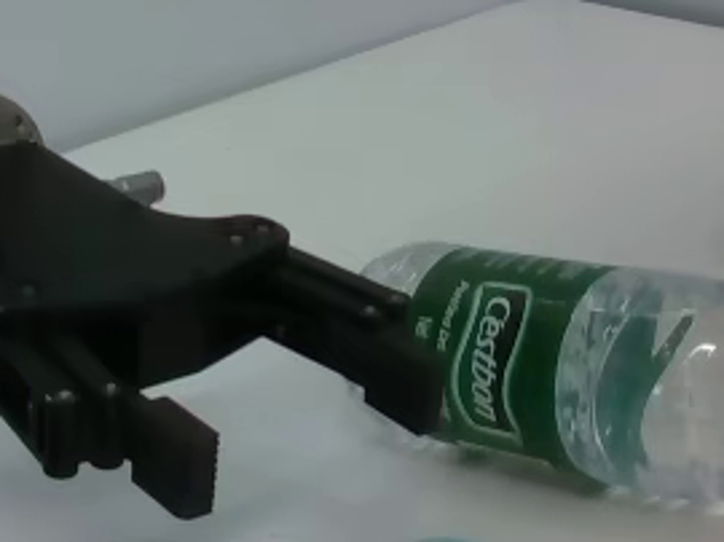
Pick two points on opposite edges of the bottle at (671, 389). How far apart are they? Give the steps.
Physical size ≈ 5.9 cm
Endpoints: (657, 496), (687, 278)
Size in the image = √((687 − 657)² + (496 − 278)²) = 220 px
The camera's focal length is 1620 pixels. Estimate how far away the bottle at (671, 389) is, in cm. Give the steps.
Distance = focal length × physical size / size in the image = 1620 × 5.9 / 220 = 43.4 cm
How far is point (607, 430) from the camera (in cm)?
42.9
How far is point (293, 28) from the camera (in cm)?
96.5
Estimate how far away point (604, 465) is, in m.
0.44
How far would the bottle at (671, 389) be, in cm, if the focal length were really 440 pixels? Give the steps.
Distance = focal length × physical size / size in the image = 440 × 5.9 / 220 = 11.8 cm
